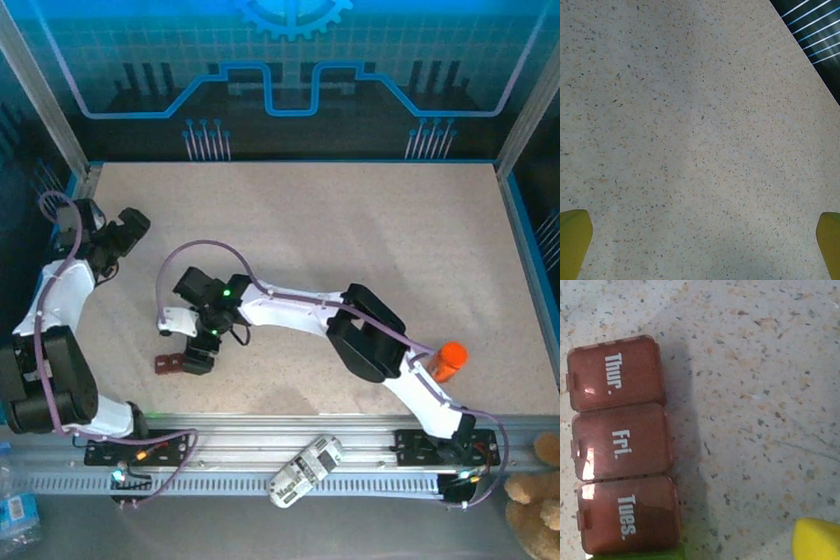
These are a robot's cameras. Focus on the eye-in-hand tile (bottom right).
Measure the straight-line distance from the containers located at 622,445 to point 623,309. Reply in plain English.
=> Straight-line distance, the containers located at 622,445 to point 623,309: 7.3 cm.
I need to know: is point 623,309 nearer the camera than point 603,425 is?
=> No.
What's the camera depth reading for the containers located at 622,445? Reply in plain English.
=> Along the camera's viewing axis, the containers located at 622,445 is 10.7 cm out.
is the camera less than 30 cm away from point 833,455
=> Yes.
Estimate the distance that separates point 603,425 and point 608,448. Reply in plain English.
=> Measured point to point, point 603,425 and point 608,448 are 0.9 cm apart.
